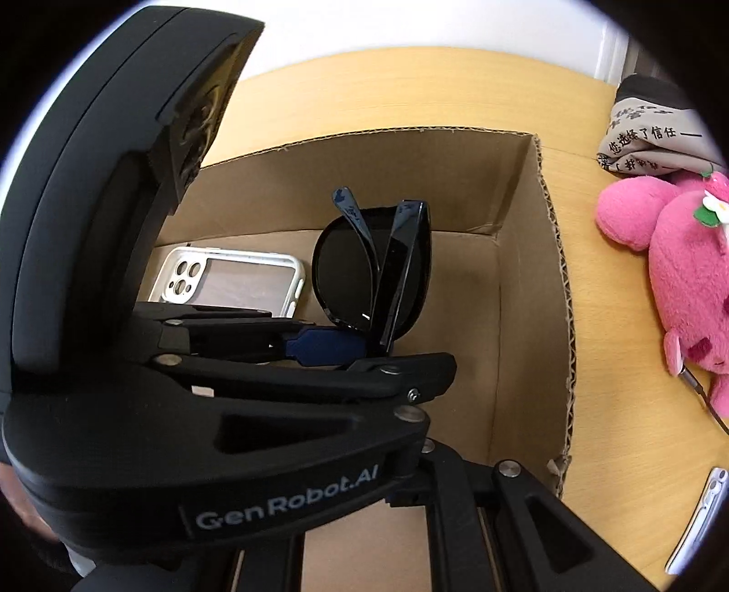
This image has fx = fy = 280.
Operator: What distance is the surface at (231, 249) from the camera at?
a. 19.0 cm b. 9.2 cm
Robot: a.
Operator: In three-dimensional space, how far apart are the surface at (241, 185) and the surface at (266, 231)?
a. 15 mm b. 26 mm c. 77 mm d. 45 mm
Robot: d.
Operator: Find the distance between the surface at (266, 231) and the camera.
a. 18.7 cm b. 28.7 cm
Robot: a.
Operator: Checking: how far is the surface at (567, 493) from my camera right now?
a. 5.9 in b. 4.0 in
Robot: b.
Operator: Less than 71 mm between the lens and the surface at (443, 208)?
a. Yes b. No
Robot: b.
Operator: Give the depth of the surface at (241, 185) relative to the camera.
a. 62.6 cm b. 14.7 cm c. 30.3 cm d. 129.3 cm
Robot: b.
